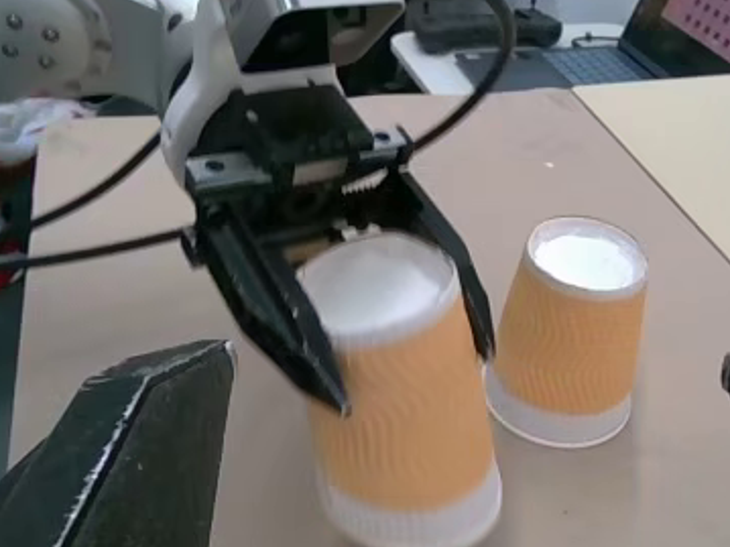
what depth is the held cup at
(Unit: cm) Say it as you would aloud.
twenty-six centimetres

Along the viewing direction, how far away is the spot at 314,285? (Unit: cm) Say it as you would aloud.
twenty-six centimetres

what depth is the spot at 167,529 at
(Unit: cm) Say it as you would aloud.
eight centimetres

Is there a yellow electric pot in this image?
no

